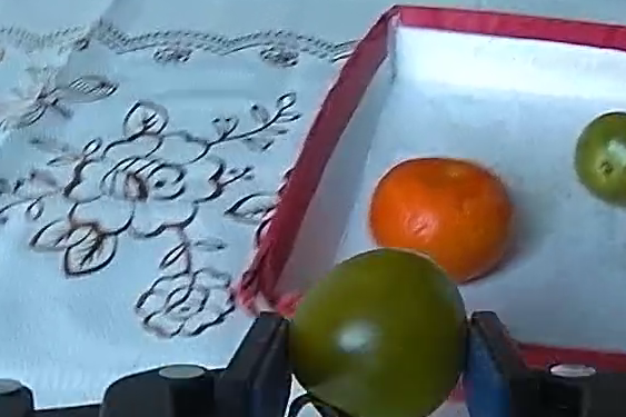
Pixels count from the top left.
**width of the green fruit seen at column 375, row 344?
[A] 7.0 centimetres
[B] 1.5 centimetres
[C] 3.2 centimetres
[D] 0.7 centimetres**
[C]

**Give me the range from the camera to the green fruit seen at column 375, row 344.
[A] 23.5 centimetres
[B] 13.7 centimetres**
[B]

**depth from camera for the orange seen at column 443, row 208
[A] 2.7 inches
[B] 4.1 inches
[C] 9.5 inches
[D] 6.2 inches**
[C]

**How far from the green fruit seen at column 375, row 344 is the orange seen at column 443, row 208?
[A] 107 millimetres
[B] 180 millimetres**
[A]

